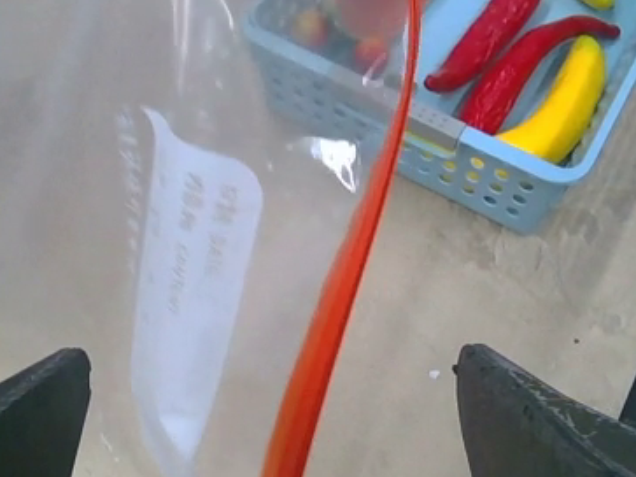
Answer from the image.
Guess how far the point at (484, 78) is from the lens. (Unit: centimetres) About 44.7 centimetres.
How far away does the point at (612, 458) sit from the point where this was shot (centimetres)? About 8.5 centimetres.
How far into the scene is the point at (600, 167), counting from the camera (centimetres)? About 44.5 centimetres.
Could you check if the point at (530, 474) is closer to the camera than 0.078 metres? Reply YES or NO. NO.
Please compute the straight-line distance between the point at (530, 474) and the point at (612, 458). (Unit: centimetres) About 2.1 centimetres.
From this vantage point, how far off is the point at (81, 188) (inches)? About 17.0 inches.
